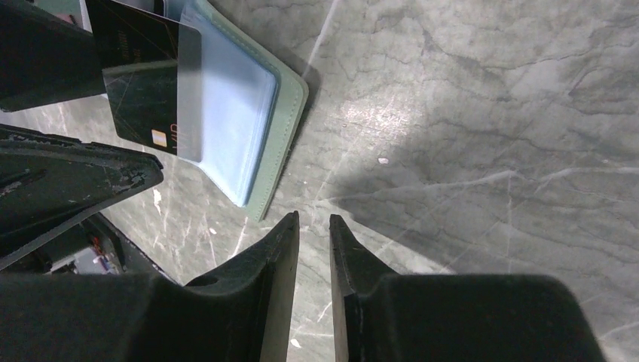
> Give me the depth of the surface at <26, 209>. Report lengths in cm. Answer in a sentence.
The range from the camera to the surface at <26, 209> is 11.4 cm.
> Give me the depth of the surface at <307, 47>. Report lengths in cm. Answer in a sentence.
The range from the camera to the surface at <307, 47> is 13.2 cm.
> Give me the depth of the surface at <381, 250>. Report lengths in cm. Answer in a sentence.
The range from the camera to the surface at <381, 250> is 15.3 cm.
